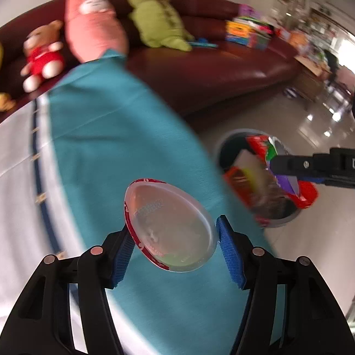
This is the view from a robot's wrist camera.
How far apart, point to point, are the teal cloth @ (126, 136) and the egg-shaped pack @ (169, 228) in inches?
Roughly 7.1 inches.
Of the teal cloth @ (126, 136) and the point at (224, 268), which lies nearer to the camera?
The point at (224, 268).
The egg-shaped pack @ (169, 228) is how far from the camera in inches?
Roughly 3.8 inches.
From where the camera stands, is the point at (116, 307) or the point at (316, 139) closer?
The point at (116, 307).
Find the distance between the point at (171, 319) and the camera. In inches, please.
Roughly 4.8 inches.
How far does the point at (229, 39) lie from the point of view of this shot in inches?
Roughly 38.4 inches.
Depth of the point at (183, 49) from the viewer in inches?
Roughly 22.6 inches.
